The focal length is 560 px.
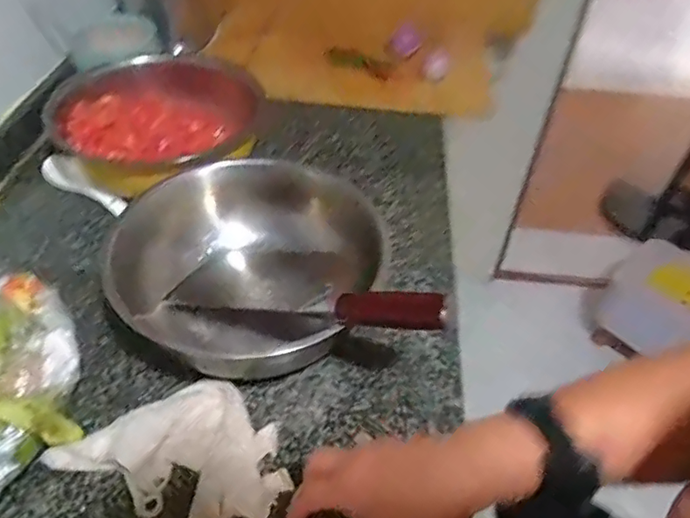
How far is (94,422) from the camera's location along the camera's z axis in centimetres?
48.7

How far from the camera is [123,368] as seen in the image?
1.724 feet

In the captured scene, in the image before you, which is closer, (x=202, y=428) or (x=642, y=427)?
(x=642, y=427)

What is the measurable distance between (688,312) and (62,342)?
4.449 feet

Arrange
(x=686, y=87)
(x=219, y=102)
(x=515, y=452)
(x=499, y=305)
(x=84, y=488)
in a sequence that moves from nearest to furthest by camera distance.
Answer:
(x=515, y=452) < (x=84, y=488) < (x=219, y=102) < (x=499, y=305) < (x=686, y=87)

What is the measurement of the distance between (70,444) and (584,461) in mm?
391

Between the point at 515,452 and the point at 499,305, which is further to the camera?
the point at 499,305

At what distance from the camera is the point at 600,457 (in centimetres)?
34.4

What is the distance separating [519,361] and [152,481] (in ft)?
4.50

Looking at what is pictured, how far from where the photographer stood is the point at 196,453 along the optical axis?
46.4 centimetres

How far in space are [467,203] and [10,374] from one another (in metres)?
1.27

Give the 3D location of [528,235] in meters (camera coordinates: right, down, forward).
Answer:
(0.578, -0.073, 1.751)

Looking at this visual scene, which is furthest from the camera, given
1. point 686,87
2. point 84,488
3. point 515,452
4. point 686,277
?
point 686,87

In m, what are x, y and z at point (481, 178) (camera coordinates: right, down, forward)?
(0.361, -0.212, 1.474)

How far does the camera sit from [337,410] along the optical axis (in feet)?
1.67

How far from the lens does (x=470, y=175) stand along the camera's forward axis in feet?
4.85

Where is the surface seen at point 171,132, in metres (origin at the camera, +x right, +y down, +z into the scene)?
(-0.210, -0.153, 0.676)

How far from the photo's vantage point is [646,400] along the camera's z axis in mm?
338

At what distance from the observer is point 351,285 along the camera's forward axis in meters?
0.57

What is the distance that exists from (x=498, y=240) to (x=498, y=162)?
236 millimetres

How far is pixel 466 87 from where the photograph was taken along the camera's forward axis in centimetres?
135.4

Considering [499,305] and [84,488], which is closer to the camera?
[84,488]

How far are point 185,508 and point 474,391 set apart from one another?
1.39m
